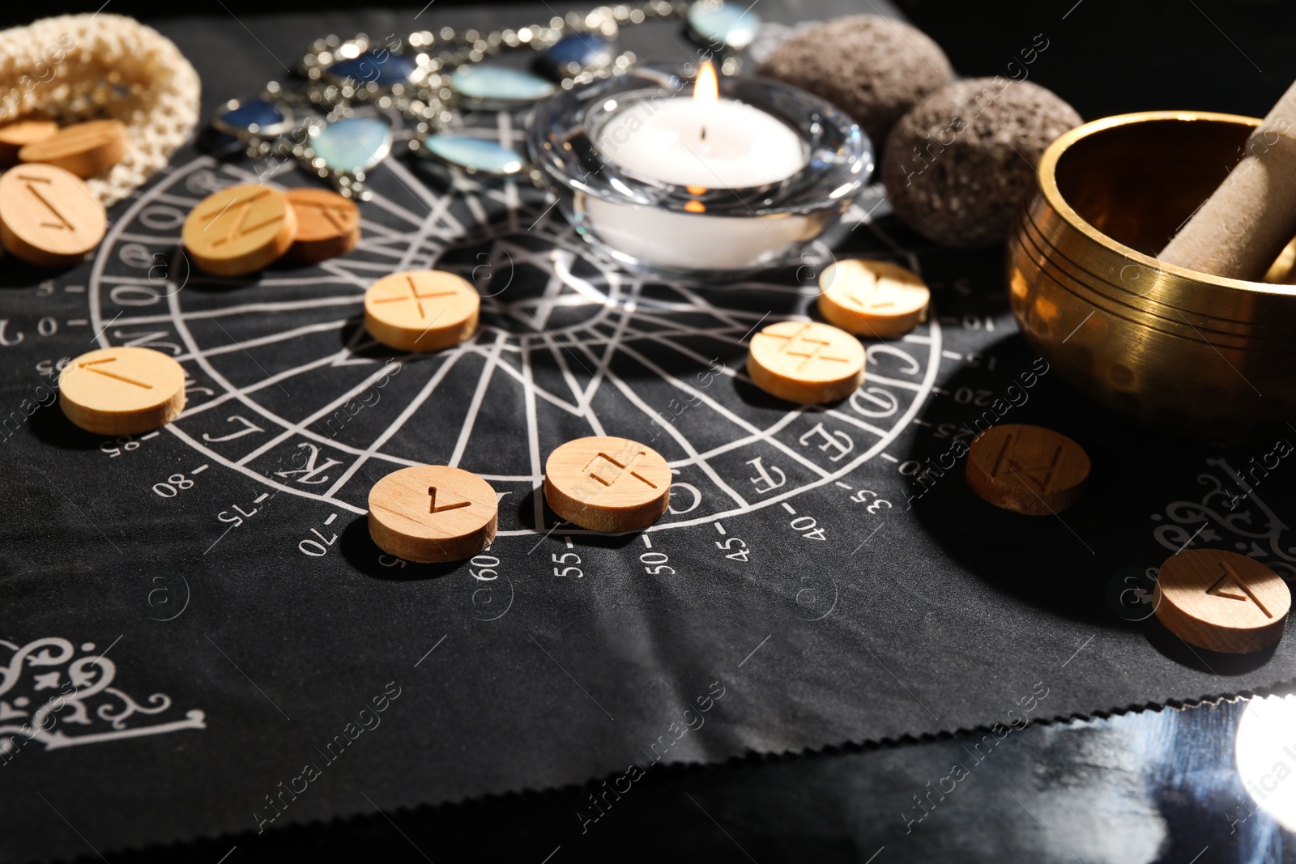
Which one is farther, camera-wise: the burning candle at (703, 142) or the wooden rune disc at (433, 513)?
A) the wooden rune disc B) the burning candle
B)
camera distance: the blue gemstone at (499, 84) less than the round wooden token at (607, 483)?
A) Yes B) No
B)
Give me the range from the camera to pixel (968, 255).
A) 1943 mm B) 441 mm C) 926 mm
B)
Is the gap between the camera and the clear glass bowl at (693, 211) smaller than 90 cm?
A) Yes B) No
A)
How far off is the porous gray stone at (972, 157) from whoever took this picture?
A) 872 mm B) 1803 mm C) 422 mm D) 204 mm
C)
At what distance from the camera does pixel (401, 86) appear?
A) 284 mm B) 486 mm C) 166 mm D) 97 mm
B)
